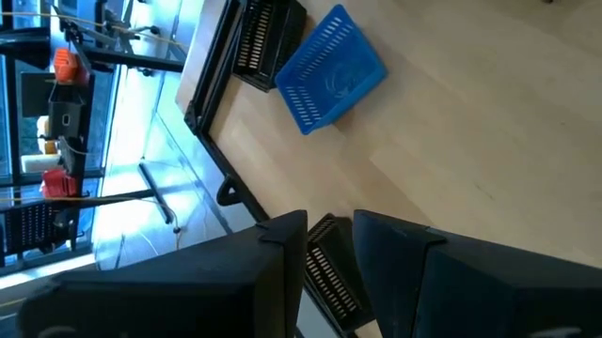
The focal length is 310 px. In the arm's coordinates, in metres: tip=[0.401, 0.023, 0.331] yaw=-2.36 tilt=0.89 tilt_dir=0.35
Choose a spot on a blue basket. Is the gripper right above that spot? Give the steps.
Blue basket: pixel (333, 70)
Going straight down, the gripper lands at: (539, 186)
Gap right in the picture ≈ -0.260 m
Gap up in the picture ≈ 0.175 m
Picture right, in the arm's axes = (cos(yaw), sin(yaw)) = (cos(-2.36), sin(-2.36)) = (-0.710, -0.704)
Picture up, in the arm's axes = (-sin(yaw), cos(yaw)) = (0.704, -0.710)
Move = gap right * picture right + gap up * picture up = -0.260 * (-0.710, -0.704) + 0.175 * (0.704, -0.710) = (0.308, 0.059) m
Target = tip + move = (0.401, 0.023) + (0.308, 0.059) = (0.709, 0.082) m
Distance to move = sqrt(0.308^2 + 0.059^2) = 0.314 m
Lined up (within 0.02 m)? 0.314 >= 0.02, so no
